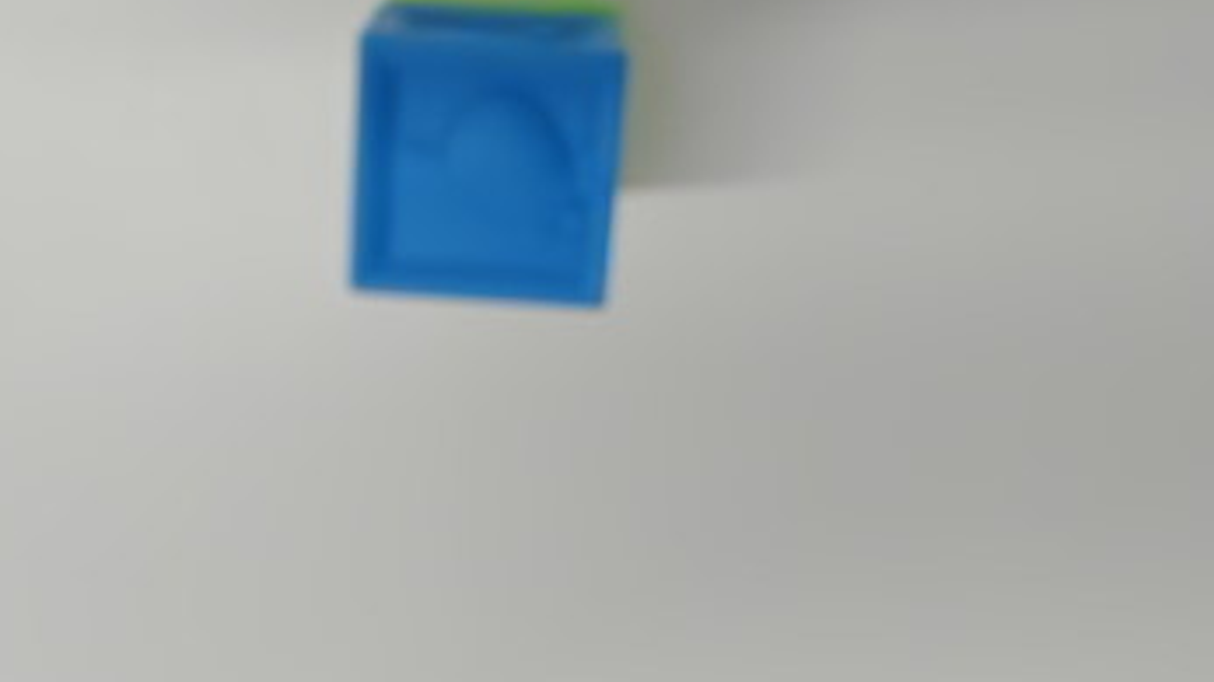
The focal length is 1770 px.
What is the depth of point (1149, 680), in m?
0.507
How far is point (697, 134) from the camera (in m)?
0.463
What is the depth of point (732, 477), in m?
0.490
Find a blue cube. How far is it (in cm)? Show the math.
Location: (488, 110)
Endpoints: (360, 146), (618, 161)
Size in the image = sqrt((618 - 360)^2 + (161 - 146)^2) = 258 px
Physical size ≈ 5.3 cm
Depth = focal length * physical size / size in the image = 1770 * 5.3 / 258 = 36.4 cm
